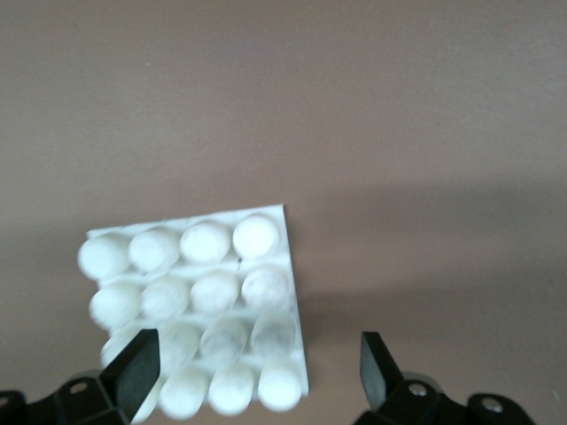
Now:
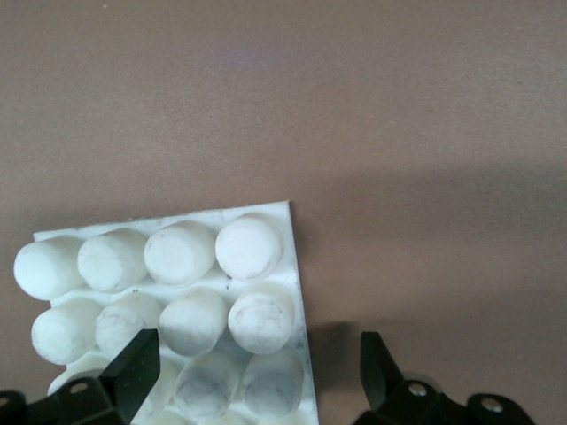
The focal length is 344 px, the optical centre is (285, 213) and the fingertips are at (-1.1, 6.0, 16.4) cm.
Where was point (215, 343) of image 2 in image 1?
[232, 307]
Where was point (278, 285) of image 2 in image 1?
[276, 265]
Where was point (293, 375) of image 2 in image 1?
[288, 330]
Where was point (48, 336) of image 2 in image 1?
[104, 307]
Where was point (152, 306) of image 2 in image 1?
[182, 284]
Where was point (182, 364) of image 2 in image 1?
[207, 324]
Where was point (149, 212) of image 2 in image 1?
[179, 214]
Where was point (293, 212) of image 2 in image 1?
[286, 212]
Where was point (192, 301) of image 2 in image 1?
[215, 277]
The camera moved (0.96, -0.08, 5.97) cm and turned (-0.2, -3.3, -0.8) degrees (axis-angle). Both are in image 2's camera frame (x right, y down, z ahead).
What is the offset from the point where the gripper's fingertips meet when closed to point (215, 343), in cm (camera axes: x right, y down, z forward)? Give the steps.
Same point in image 1: (232, 307)
Lens distortion: small
Corrected for the turn = (232, 307) rotated by (0.2, 3.3, 0.8) degrees = (251, 304)
Shift in y = 304 − 343 = -39 px
Pixels from centre = 304 − 213 = 91 px
Depth = (focal length × move down − pixels from centre × move ahead) ÷ shift = (344 × (-0.08) − 91 × 5.97) ÷ (-39) = (-27.52 − 543.27) ÷ (-39) = -570.79 ÷ (-39) = 14.6 cm
Right of the camera = (x − centre x) × depth ÷ focal length = (215 − 285) × 14.6 ÷ 344 = -3.0 cm
Down from the camera = (y − centre y) × depth ÷ focal length = (343 − 213) × 14.6 ÷ 344 = 5.5 cm
Offset = (right, down, depth) − fingertips = (-3.0, 5.5, 14.6) − (-1.1, 6.0, 16.4) = (-1.9, -0.5, -1.8) cm
Between the fingers? yes
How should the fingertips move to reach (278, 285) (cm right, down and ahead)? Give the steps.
Same point in image 1: (276, 265)
Lens distortion: small
Corrected for the turn = (276, 265) rotated by (0.2, 3.3, 0.8) degrees = (295, 264)
Shift in y = 264 − 285 = -21 px
Pixels from centre = 264 − 213 = 51 px
Depth = (focal length × move down − pixels from centre × move ahead) ÷ shift = (344 × (-0.08) − 51 × 5.97) ÷ (-21) = (-27.52 − 304.47) ÷ (-21) = -331.99 ÷ (-21) = 15.8 cm
Right of the camera = (x − centre x) × depth ÷ focal length = (278 − 285) × 15.8 ÷ 344 = -0.3 cm
Down from the camera = (y − centre y) × depth ÷ focal length = (285 − 213) × 15.8 ÷ 344 = 3.3 cm
Offset = (right, down, depth) − fingertips = (-0.3, 3.3, 15.8) − (-1.1, 6.0, 16.4) = (0.8, -2.7, -0.6) cm
Between the fingers? no
